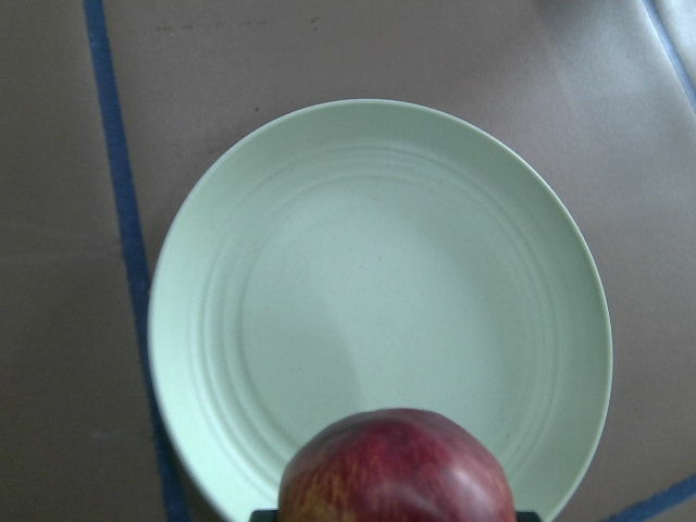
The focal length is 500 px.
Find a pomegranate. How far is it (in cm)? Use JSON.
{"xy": [397, 468], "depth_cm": 12.1}
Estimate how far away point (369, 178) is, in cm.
27.6
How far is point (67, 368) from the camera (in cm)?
22.7
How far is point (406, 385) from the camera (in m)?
0.251
